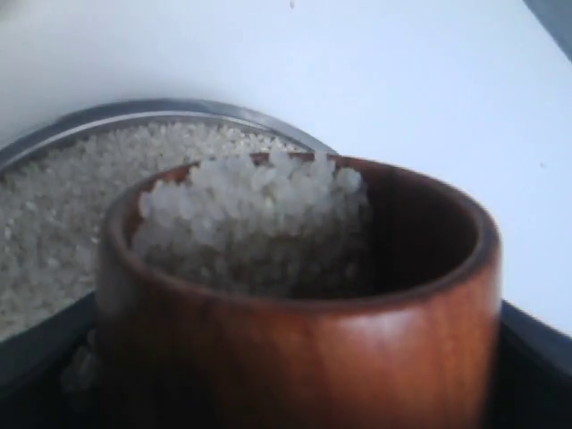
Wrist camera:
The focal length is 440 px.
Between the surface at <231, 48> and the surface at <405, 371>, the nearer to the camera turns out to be the surface at <405, 371>.
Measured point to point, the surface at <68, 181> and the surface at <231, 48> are 124 millimetres apart.
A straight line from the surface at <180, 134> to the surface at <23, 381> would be 157 millimetres long.
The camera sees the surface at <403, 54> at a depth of 299 millimetres.
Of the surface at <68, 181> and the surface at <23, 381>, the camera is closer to the surface at <23, 381>.
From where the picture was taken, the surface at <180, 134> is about 214 millimetres away.
